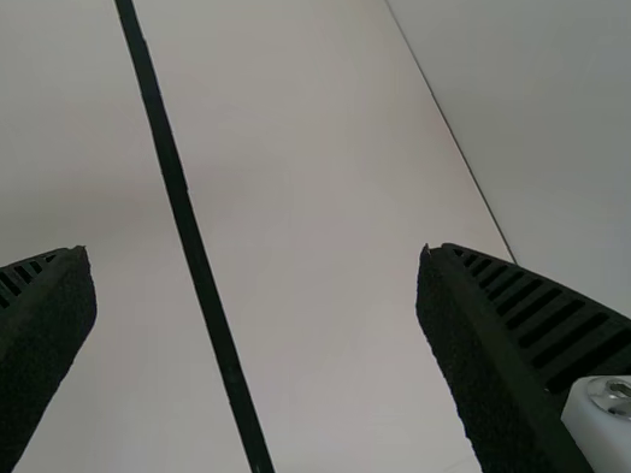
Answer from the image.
Between the spot at (x=347, y=341) and the spot at (x=519, y=461), the one more in the foreground is the spot at (x=519, y=461).
The range from the camera to the spot at (x=108, y=406) is 36.5 cm.
The distance separating the spot at (x=108, y=406) and the spot at (x=207, y=261) is roughly 14.2 cm.
